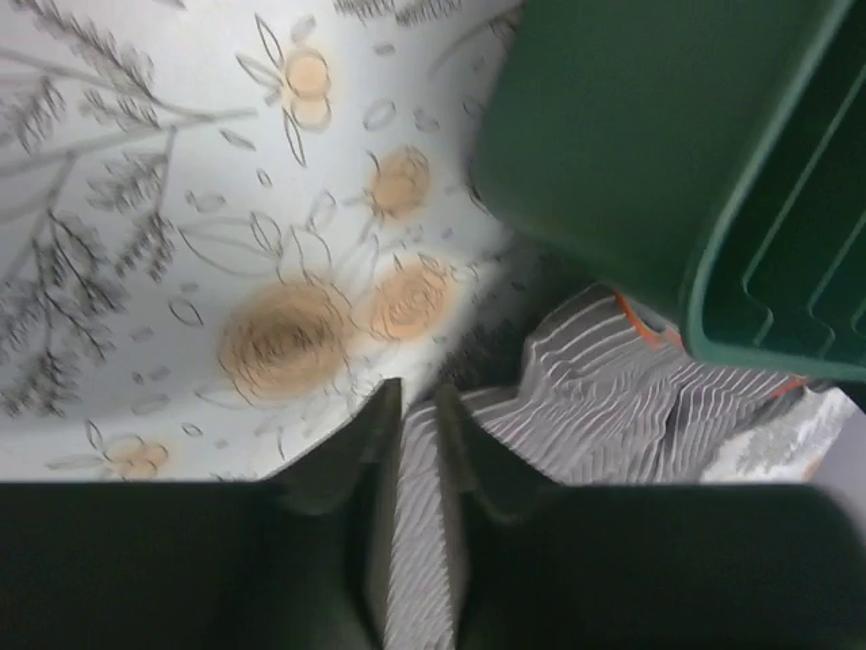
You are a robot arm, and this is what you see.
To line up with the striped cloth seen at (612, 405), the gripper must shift right.
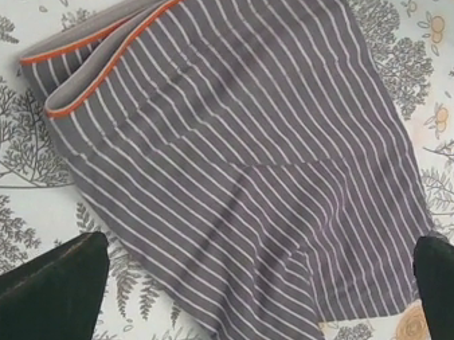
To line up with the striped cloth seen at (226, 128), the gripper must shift left.
